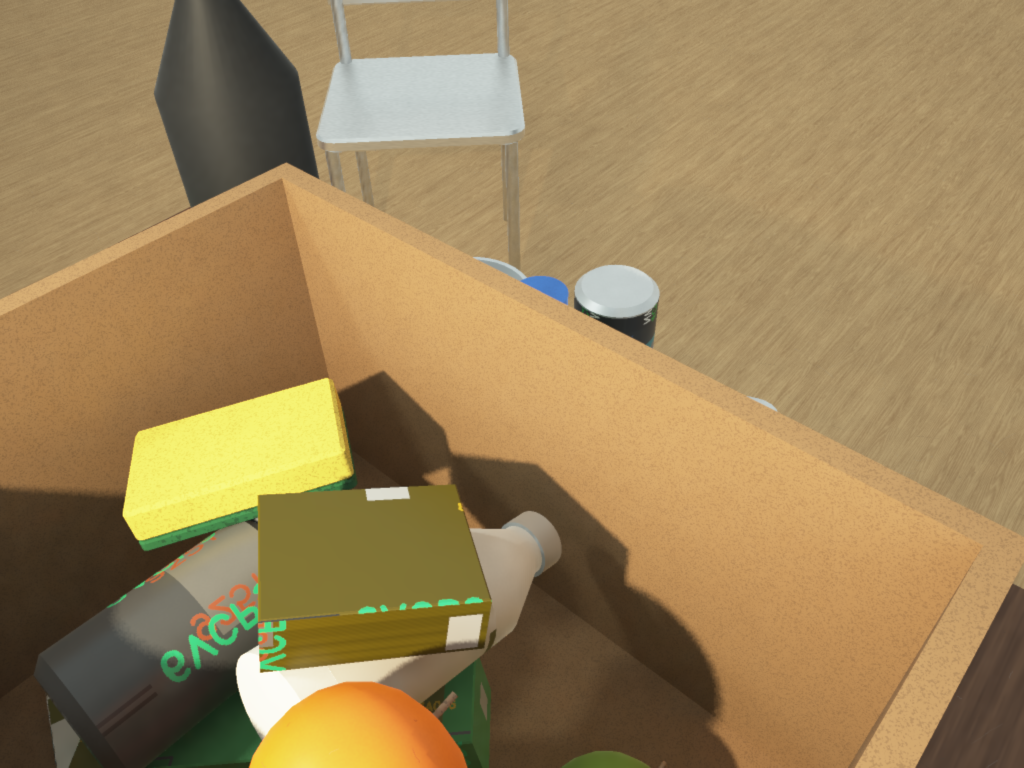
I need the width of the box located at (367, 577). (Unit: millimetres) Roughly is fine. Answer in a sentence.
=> For the box located at (367, 577), the width is 82 millimeters.
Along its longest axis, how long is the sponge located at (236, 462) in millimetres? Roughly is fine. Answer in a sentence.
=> Tip to tip, the sponge located at (236, 462) measures about 105 millimeters.
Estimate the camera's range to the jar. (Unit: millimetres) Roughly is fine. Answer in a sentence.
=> From where the picture was taken, the jar is about 353 millimeters away.
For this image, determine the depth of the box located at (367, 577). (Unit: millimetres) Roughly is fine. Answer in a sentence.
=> The depth of the box located at (367, 577) is 313 millimeters.
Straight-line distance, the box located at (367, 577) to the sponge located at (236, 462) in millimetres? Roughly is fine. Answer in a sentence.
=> The 3D distance between the box located at (367, 577) and the sponge located at (236, 462) comes to 121 millimeters.
